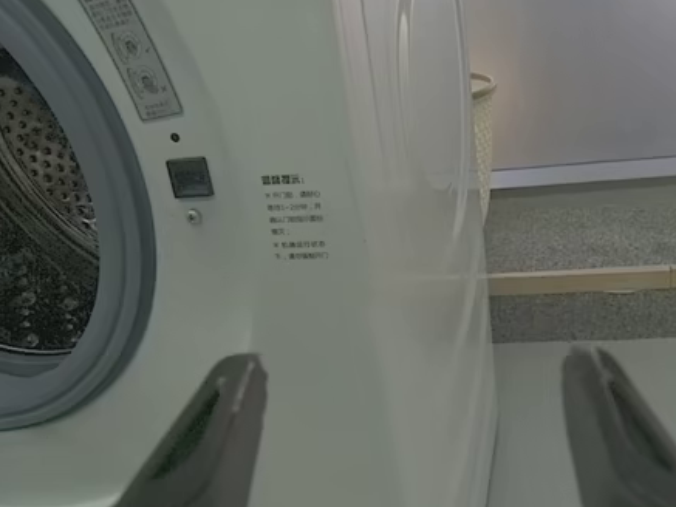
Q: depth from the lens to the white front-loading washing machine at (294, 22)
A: 34.4 cm.
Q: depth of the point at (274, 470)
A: 45.9 cm.
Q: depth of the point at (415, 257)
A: 47.1 cm.
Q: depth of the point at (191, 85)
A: 38.7 cm.
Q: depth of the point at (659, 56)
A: 122.5 cm.
